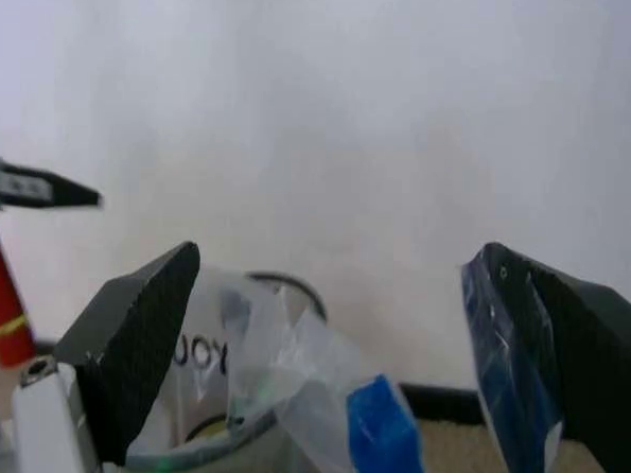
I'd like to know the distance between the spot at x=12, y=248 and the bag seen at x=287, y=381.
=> 919 mm
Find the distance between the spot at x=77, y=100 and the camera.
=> 625 mm
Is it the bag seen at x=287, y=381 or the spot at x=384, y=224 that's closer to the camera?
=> the bag seen at x=287, y=381
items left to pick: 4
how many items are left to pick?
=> There are 4 items left to pick.
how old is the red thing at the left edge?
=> can't tell from a photo
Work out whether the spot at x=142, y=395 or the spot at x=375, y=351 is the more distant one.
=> the spot at x=375, y=351
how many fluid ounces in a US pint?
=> 16 fluid ounces
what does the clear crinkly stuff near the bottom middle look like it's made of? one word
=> plastic
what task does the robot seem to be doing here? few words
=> handling plastic bags or wrappers
